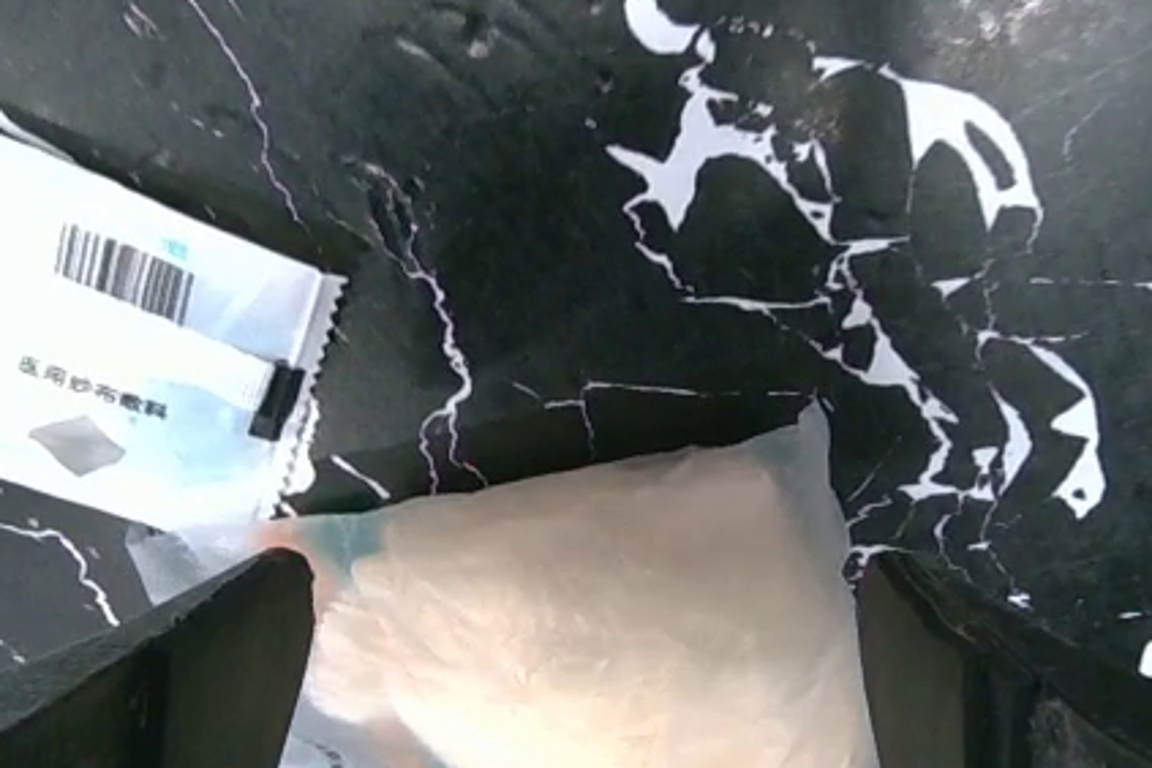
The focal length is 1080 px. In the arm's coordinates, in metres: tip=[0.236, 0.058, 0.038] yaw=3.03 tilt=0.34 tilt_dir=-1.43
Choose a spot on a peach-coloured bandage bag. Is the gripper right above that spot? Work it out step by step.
Peach-coloured bandage bag: pixel (584, 663)
Where the gripper would land: (593, 512)
Gap right in the image ≈ -0.001 m
Gap up in the image ≈ -0.025 m
Image right, in the arm's axes = (cos(yaw), sin(yaw)) = (cos(3.03), sin(3.03)) = (-0.994, 0.111)
Image up, in the arm's axes = (-sin(yaw), cos(yaw)) = (-0.111, -0.994)
Move = gap right × image right + gap up × image up = -0.001 × (-0.994, 0.111) + (-0.025) × (-0.111, -0.994) = (0.004, 0.025) m
Target = tip + move = (0.236, 0.058) + (0.004, 0.025) = (0.240, 0.083) m
Distance to move = √(0.004² + 0.025²) = 0.025 m
Lined up (within 0.02 m)? 0.025 ≥ 0.02, so no
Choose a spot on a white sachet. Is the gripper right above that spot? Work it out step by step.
White sachet: pixel (17, 314)
Where the gripper would land: (593, 512)
Gap right in the image ≈ -0.087 m
Gap up in the image ≈ 0.025 m
Image right, in the arm's axes = (cos(yaw), sin(yaw)) = (cos(3.03), sin(3.03)) = (-0.994, 0.111)
Image up, in the arm's axes = (-sin(yaw), cos(yaw)) = (-0.111, -0.994)
Move = gap right × image right + gap up × image up = -0.087 × (-0.994, 0.111) + 0.025 × (-0.111, -0.994) = (0.084, -0.035) m
Target = tip + move = (0.236, 0.058) + (0.084, -0.035) = (0.320, 0.023) m
Distance to move = √(0.084² + (-0.035)²) = 0.091 m
Lined up (within 0.02 m)? 0.091 ≥ 0.02, so no
